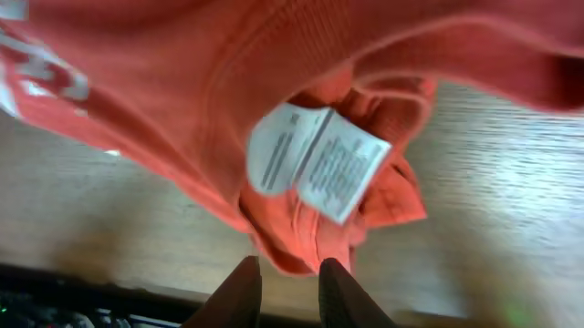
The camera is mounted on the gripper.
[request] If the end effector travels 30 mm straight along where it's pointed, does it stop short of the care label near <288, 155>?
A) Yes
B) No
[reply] A
